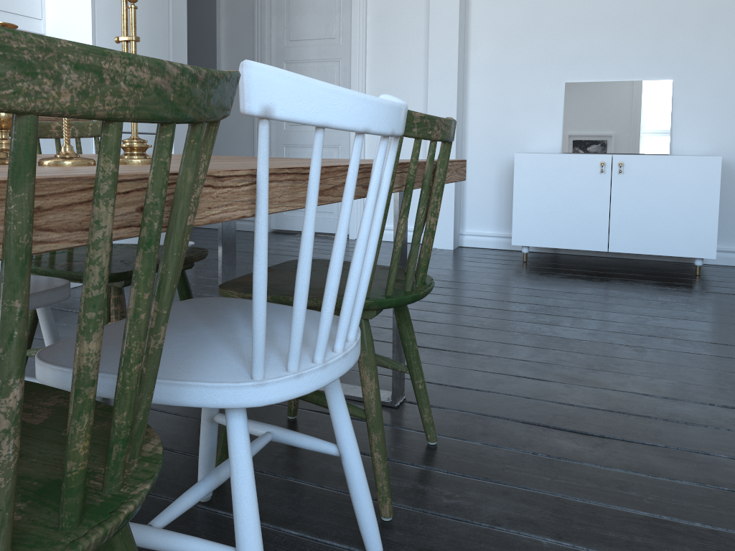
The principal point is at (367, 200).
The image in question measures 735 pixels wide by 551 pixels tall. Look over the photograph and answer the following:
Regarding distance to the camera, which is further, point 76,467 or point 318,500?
point 318,500

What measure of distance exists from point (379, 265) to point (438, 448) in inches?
18.8

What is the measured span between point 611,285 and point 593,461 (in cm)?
217

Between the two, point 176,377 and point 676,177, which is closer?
point 176,377

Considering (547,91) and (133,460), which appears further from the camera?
(547,91)

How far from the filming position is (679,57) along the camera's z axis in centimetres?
425

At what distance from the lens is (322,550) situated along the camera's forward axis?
1.17 m

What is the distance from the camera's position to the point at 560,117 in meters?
4.57

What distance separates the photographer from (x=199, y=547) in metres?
0.85

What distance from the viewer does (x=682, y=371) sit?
2.16 m

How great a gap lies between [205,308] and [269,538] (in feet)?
1.50

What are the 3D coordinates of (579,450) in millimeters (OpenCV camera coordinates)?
(532, 629, 1585)

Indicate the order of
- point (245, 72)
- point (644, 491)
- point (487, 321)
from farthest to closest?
point (487, 321) > point (644, 491) > point (245, 72)

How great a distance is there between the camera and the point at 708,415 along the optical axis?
180cm

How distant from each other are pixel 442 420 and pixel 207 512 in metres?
0.71

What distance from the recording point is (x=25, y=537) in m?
0.49

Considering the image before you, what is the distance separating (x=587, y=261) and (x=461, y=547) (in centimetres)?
340

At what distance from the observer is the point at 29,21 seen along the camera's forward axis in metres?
3.28

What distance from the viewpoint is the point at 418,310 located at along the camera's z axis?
9.67ft

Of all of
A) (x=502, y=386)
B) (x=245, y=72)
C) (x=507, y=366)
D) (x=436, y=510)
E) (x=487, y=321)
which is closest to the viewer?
(x=245, y=72)

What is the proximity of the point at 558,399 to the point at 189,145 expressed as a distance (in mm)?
1645

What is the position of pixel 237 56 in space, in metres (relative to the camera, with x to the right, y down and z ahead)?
(-1.15, -1.27, 5.56)

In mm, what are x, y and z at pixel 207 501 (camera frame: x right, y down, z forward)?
(-337, 633, 1328)
